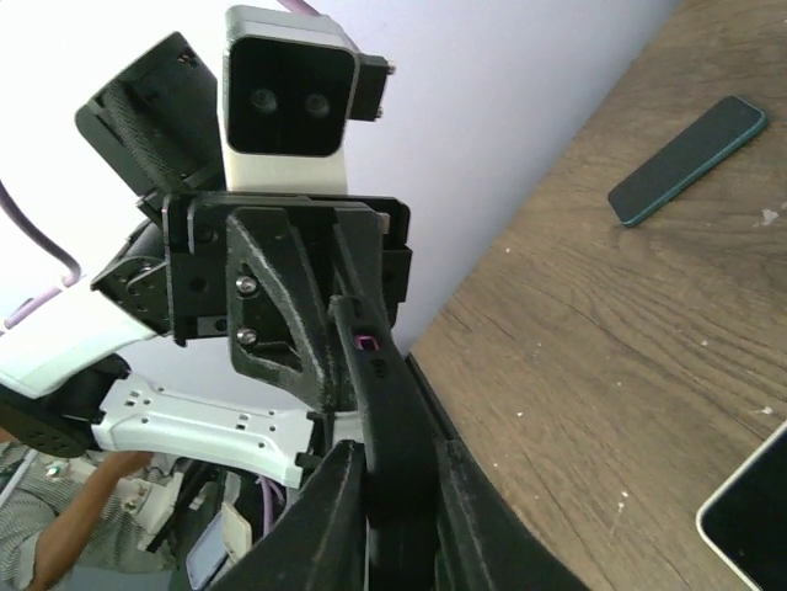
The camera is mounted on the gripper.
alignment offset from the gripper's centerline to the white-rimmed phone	Right: 20 centimetres, down: 16 centimetres
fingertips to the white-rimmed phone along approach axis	12 centimetres
